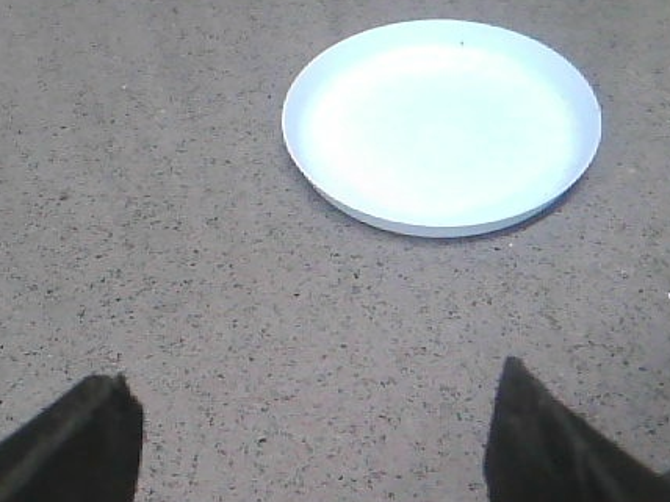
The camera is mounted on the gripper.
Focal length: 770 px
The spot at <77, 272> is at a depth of 41 cm.
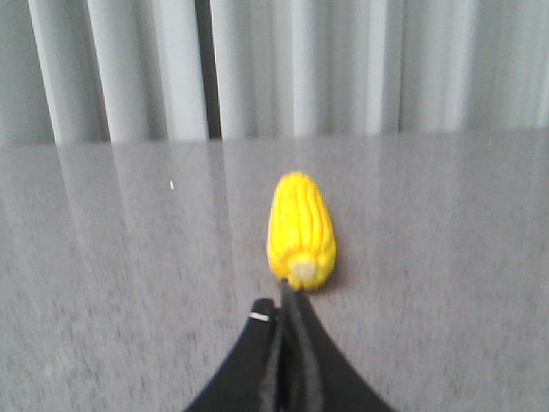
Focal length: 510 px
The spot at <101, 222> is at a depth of 51 cm.
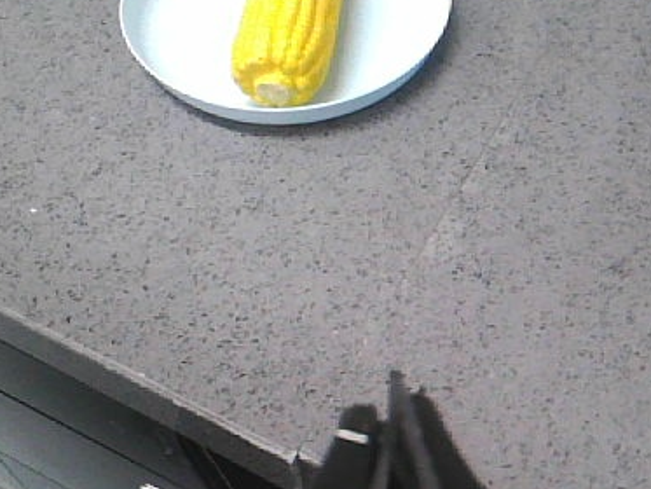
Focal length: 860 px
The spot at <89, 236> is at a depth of 42 cm.
